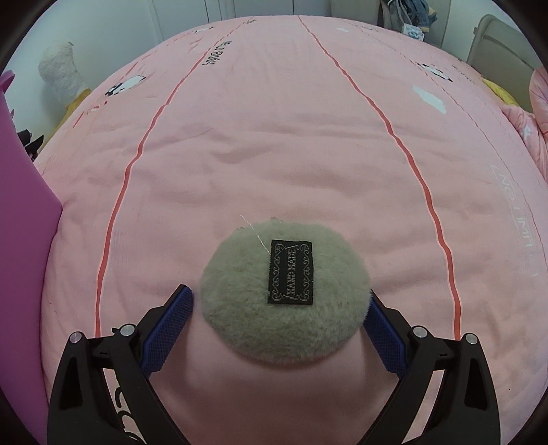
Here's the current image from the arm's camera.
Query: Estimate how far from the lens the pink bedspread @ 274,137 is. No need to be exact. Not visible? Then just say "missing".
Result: 161 millimetres
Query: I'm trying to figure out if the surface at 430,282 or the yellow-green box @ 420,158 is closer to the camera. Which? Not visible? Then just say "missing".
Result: missing
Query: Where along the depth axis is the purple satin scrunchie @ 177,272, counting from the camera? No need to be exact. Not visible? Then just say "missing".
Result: missing
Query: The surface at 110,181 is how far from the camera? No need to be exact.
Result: 149 millimetres
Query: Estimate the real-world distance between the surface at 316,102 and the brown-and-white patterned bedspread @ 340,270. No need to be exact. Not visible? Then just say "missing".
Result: missing
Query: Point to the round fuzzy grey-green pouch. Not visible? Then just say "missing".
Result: 274,295
